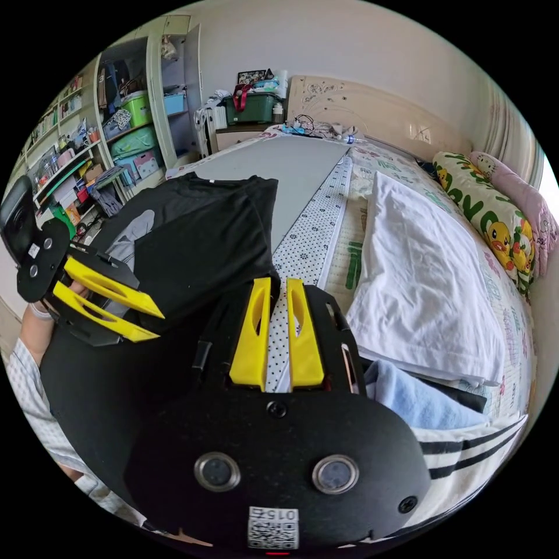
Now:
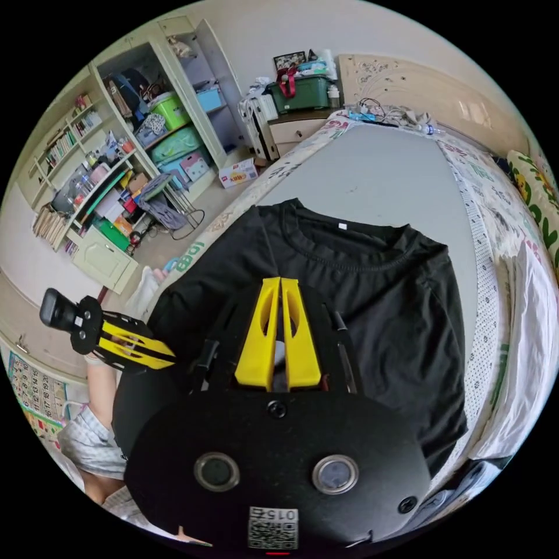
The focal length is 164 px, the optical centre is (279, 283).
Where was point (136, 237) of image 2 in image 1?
[82, 229]
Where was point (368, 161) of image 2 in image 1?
[263, 154]
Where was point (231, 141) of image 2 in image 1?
[184, 146]
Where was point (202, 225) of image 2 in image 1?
hidden
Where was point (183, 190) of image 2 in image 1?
[132, 186]
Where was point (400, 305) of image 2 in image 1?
[224, 206]
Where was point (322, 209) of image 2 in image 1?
[207, 178]
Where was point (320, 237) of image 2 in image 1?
[195, 188]
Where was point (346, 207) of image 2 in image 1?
[223, 175]
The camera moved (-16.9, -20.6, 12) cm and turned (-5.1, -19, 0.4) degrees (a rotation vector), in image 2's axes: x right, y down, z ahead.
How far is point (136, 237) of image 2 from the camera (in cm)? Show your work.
Same point in image 1: (82, 229)
Lens distortion: too large to triangulate
Depth ≈ 175.3 cm
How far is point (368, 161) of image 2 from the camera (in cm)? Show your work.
Same point in image 1: (263, 154)
Lens distortion: too large to triangulate
Depth ≈ 38.1 cm
